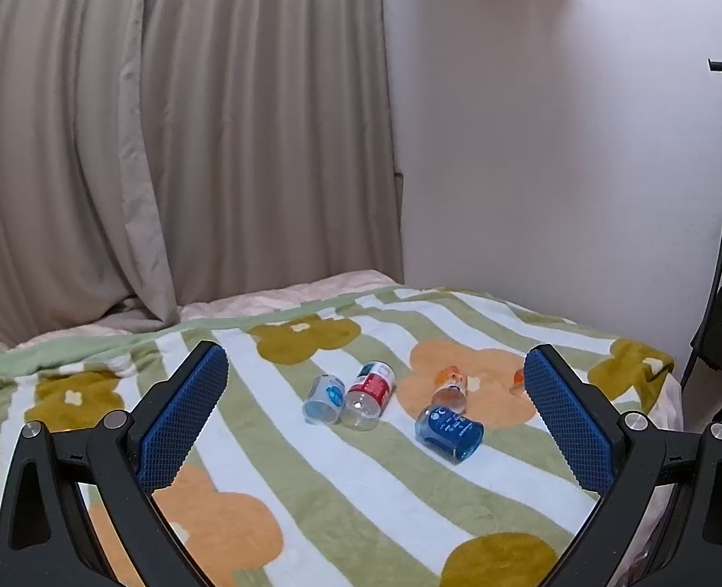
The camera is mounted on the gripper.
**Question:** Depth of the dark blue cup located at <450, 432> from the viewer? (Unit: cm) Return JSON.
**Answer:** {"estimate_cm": 45.0}

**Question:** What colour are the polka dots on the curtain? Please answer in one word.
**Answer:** None; the curtain is plain.

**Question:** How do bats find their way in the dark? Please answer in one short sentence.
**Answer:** Many bats navigate by echolocation, using the echoes of their own calls.

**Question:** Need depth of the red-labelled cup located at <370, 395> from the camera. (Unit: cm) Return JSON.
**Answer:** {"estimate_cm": 55.4}

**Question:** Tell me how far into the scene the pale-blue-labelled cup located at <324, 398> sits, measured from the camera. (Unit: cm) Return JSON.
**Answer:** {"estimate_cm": 54.9}

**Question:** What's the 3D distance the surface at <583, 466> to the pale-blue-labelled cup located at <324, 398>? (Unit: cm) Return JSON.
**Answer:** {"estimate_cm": 50.6}

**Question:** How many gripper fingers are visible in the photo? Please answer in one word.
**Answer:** Two

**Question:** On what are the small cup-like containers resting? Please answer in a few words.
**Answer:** On a patterned blanket.

